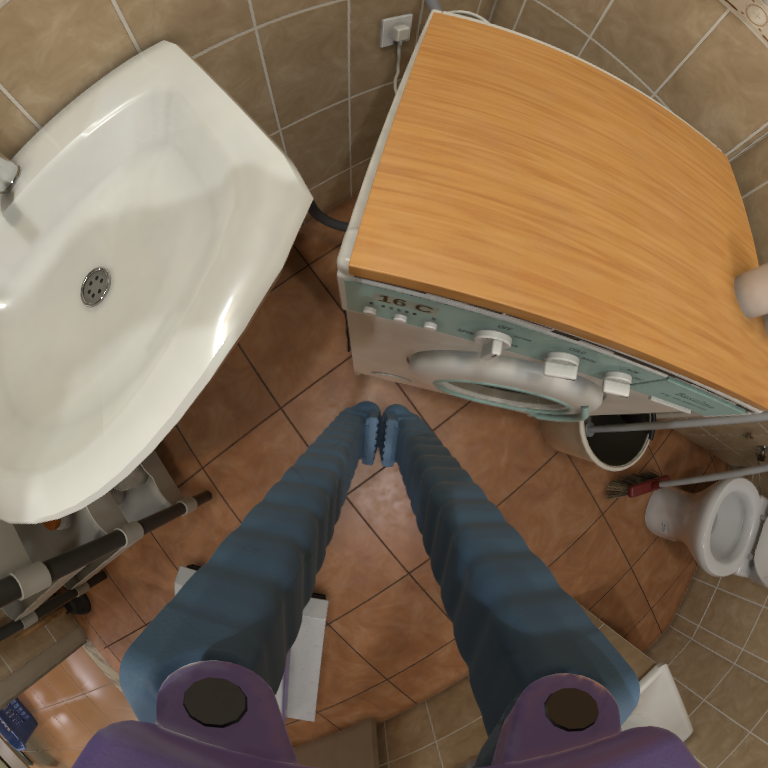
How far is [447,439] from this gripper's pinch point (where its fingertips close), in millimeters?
853

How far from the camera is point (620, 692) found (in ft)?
0.124

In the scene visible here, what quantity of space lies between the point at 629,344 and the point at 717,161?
1.575 ft

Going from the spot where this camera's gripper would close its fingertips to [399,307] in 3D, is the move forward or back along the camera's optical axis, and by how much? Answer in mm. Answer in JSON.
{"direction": "forward", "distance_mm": 44}

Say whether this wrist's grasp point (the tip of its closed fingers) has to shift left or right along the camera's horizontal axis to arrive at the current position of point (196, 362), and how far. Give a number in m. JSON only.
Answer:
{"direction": "left", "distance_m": 0.145}

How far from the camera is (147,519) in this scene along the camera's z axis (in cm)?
66.9

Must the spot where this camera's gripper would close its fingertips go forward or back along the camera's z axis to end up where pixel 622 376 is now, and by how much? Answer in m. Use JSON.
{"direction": "forward", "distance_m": 0.041}

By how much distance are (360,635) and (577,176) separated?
134.5 centimetres

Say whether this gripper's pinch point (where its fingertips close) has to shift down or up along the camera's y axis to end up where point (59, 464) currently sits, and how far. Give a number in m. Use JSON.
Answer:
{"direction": "down", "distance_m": 0.038}

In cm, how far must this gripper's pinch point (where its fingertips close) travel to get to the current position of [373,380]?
82.2

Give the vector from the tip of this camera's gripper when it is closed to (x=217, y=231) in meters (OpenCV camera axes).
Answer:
(-0.173, -0.202, 0.028)

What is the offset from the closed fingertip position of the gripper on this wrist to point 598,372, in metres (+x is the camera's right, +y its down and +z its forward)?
(0.259, -0.054, 0.075)

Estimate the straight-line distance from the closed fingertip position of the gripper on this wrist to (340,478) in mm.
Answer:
145

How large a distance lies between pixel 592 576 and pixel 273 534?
4.917 ft

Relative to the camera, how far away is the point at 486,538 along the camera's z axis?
0.330 ft

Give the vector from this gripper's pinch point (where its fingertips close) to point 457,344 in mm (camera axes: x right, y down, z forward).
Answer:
(103, -94, 175)

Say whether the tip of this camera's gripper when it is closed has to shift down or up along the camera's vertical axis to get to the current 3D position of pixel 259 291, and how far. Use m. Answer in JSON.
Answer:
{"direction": "up", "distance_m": 0.115}

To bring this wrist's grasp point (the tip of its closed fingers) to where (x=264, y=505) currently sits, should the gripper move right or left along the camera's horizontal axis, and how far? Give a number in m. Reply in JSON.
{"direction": "left", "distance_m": 0.035}

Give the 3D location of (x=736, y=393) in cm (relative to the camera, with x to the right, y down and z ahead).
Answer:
(41.3, 1.1, 27.6)

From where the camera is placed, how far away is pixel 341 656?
3.342ft
